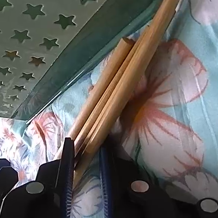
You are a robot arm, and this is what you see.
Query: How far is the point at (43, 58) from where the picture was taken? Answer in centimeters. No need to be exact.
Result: About 13 cm.
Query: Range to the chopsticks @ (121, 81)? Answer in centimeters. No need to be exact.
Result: About 10 cm.
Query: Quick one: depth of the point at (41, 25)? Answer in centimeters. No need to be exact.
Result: About 10 cm.
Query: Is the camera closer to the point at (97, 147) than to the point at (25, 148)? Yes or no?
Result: Yes.
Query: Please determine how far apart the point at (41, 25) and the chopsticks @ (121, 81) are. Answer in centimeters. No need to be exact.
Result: About 5 cm.
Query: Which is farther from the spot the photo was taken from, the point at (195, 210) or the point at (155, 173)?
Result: The point at (155, 173).
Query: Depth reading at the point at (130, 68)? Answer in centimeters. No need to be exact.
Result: About 9 cm.
